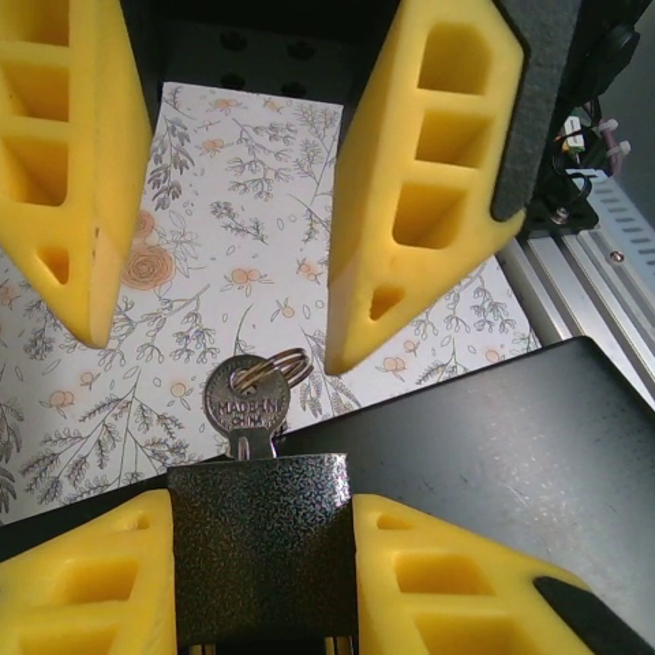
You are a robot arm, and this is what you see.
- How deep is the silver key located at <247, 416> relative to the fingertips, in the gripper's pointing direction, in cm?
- 1.1 cm.
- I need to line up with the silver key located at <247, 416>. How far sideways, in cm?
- 0.3 cm to the left.
